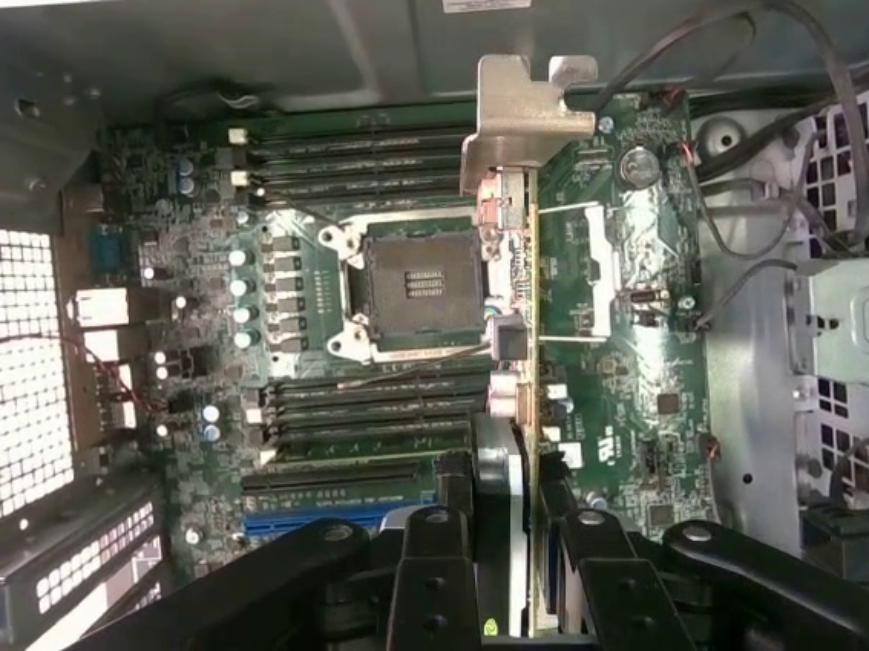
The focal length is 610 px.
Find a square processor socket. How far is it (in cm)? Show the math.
Position in the image: (422, 279)
Edge pixels: (366, 287), (482, 279)
Apparent size = √((482 - 366)² + (287 - 279)²) = 116 px
Actual size ≈ 5.9 cm
Distance = focal length · actual size / apparent size = 610 · 5.9 / 116 = 31.0 cm
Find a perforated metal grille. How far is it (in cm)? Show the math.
Position in the image: (28, 463)
Edge pixels: (27, 233), (27, 503)
Apparent size = 503 - 233 = 270 px
Actual size ≈ 11.2 cm
Distance = focal length · actual size / apparent size = 610 · 11.2 / 270 = 25.3 cm
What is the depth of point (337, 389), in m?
0.306
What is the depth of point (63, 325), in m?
0.271
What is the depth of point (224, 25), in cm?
20.5
